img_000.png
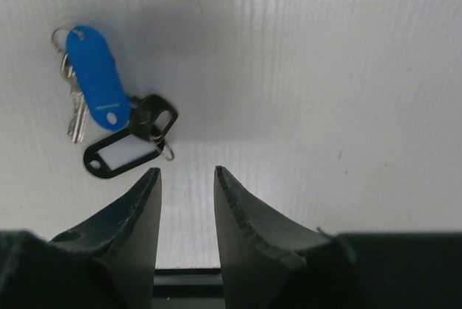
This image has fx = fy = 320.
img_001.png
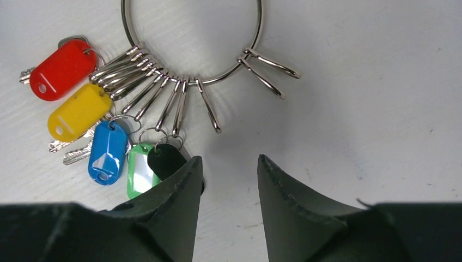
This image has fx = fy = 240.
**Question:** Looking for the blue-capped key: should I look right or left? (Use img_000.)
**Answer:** Left.

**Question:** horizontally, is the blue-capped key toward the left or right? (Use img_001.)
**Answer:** Left.

